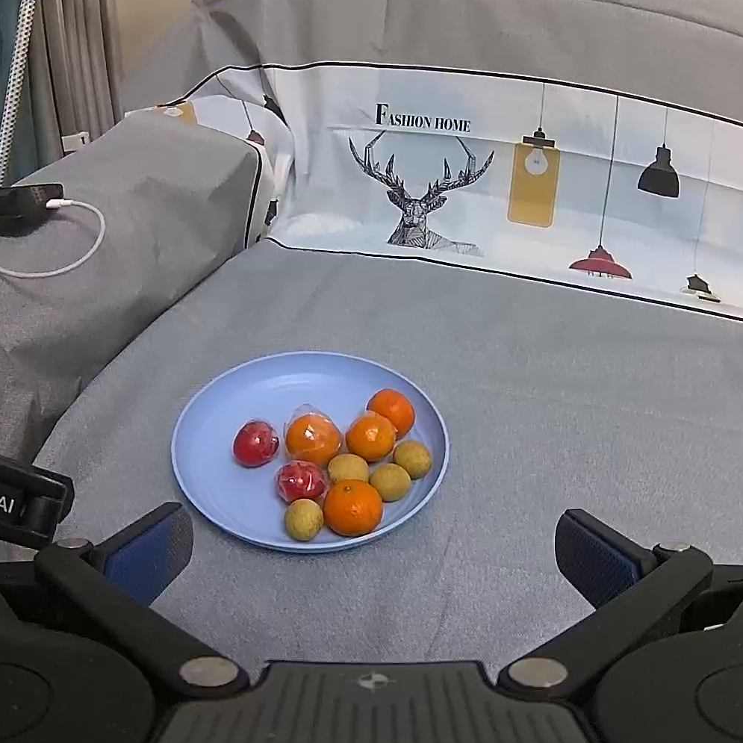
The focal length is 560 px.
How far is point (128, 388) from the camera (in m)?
0.43
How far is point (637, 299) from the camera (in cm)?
60.4
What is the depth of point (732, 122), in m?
0.56
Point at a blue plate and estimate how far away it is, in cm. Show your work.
Position in the image: (237, 497)
Edge pixels: (171, 452), (448, 452)
Span in the image = 448 - 171 = 277 px
Real span ≈ 19.6 cm
Depth = focal length * real span / span in the image = 560 * 19.6 / 277 = 39.6 cm
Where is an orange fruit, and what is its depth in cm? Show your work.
Position in the image: (353, 507)
Edge pixels: (323, 508), (382, 508)
Span in the image = 382 - 323 = 59 px
Real span ≈ 3.7 cm
Depth = focal length * real span / span in the image = 560 * 3.7 / 59 = 35.1 cm
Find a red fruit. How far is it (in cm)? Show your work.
Position in the image: (258, 443)
Edge pixels: (237, 461), (272, 427)
Span in the image = sqrt((272 - 237)^2 + (461 - 427)^2) = 49 px
Real span ≈ 3.5 cm
Depth = focal length * real span / span in the image = 560 * 3.5 / 49 = 40.0 cm
